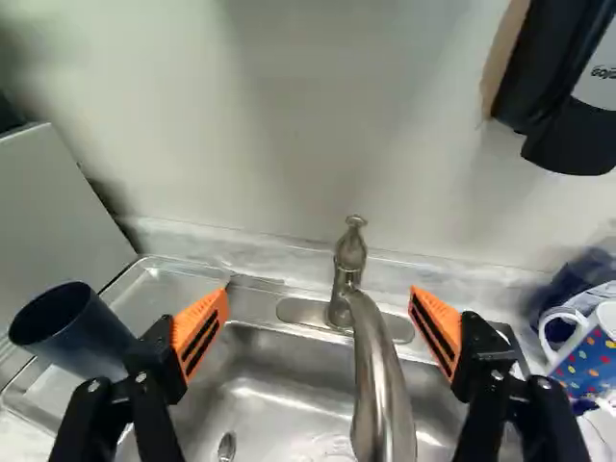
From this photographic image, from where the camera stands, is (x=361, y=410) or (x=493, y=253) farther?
(x=493, y=253)

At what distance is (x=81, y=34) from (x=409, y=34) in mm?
454

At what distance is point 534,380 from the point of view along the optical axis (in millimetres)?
102

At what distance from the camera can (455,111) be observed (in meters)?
0.286

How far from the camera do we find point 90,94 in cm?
37.1

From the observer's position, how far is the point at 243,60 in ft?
0.978

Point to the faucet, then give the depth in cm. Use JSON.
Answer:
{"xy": [377, 380], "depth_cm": 18.2}

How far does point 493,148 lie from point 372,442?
0.360 meters

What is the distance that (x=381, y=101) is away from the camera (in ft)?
0.973

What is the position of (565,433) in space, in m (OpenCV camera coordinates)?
(0.091, 0.071, 0.078)

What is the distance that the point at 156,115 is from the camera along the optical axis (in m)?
0.372

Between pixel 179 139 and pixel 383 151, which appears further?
pixel 179 139

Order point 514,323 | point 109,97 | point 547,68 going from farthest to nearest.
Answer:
1. point 514,323
2. point 109,97
3. point 547,68

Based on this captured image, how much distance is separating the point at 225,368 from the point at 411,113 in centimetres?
58.2

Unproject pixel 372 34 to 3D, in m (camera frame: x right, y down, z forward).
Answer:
(0.063, -0.232, 0.256)

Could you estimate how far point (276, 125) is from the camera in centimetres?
34.4

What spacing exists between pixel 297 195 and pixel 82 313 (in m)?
0.327

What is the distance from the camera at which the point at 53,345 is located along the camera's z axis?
0.797ft

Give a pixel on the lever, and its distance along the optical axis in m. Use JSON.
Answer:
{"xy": [353, 245], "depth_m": 0.311}
